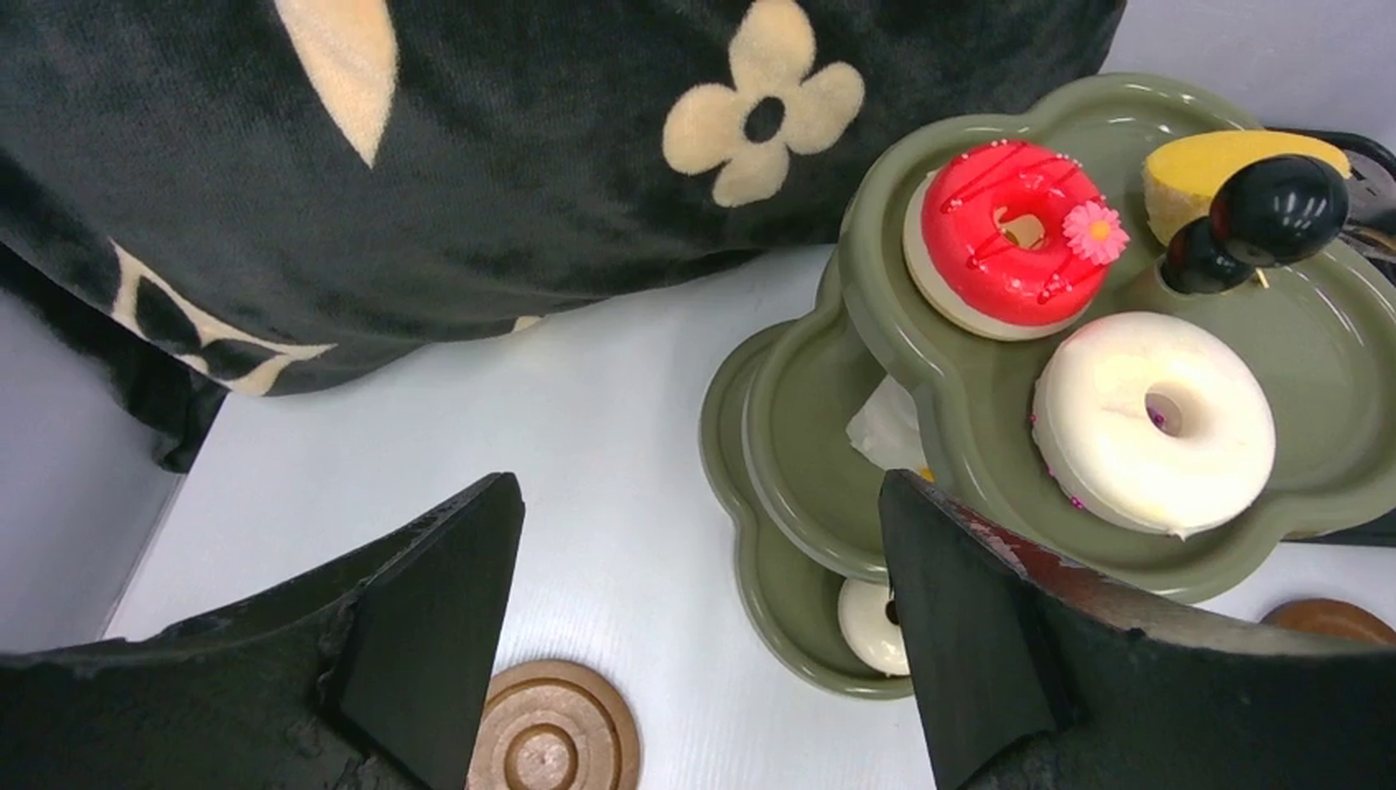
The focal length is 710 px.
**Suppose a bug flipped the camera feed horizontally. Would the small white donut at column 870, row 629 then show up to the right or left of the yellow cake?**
Right

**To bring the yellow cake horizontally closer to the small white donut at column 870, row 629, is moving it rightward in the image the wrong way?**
Yes

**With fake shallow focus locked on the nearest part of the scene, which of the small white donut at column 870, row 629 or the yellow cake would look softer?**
The small white donut

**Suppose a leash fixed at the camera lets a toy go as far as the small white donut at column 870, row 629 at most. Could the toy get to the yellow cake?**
Yes

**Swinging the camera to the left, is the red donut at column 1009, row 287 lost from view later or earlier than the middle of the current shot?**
Earlier

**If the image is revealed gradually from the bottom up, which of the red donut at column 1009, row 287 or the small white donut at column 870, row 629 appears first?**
The small white donut

